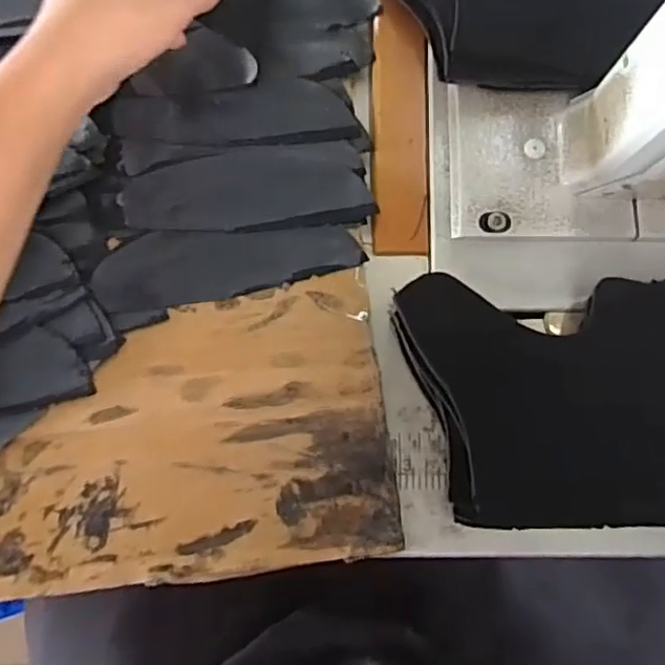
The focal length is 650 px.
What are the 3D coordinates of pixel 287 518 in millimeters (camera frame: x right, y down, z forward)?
(-19, 84, 327)

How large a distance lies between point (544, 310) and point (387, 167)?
0.392 ft

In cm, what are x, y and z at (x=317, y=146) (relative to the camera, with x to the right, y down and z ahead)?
(-0.8, -10.8, 36.3)

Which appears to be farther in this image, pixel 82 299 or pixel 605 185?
pixel 82 299

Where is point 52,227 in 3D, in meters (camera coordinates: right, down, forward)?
(-0.149, -0.059, 0.363)

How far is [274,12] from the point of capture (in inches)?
15.13

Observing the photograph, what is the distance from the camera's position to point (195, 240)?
14.14 inches

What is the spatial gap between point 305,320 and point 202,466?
85 mm

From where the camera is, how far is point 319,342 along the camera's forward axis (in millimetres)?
344

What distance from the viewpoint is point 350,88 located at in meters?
0.380

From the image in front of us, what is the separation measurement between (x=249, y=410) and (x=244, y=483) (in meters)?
0.034

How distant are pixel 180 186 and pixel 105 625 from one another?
310 mm

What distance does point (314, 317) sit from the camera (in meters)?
0.348

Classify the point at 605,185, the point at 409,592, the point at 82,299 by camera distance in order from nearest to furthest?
the point at 605,185
the point at 82,299
the point at 409,592

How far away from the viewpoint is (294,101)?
37.6 centimetres

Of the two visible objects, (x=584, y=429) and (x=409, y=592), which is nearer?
(x=584, y=429)

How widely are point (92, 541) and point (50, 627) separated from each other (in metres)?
0.211

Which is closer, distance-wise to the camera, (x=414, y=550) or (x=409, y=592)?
(x=414, y=550)

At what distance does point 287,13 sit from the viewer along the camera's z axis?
15.08 inches

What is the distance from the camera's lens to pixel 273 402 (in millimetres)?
340

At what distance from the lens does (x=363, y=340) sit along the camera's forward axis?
1.132 ft

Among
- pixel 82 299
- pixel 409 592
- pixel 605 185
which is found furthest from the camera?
pixel 409 592

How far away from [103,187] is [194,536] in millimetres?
190
